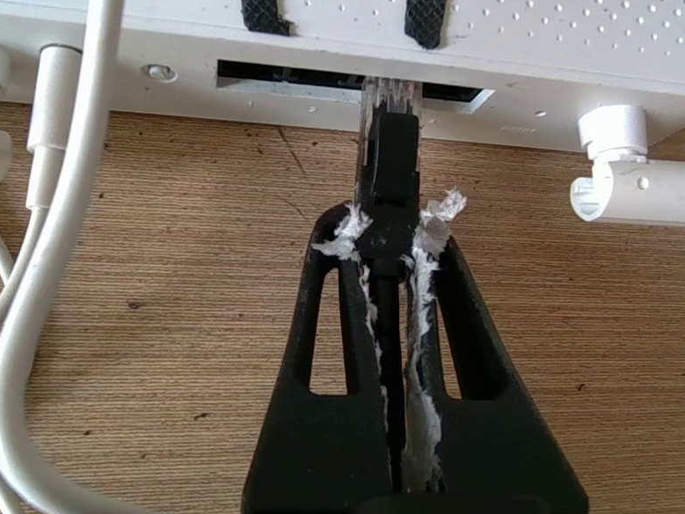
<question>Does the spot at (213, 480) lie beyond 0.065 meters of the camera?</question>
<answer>Yes</answer>
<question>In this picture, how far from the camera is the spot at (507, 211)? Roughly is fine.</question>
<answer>14 centimeters</answer>
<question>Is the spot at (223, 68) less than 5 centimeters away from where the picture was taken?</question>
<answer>No</answer>
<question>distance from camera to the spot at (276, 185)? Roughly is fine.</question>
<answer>13 centimeters</answer>
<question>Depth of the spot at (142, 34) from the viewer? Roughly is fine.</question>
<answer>9 centimeters</answer>
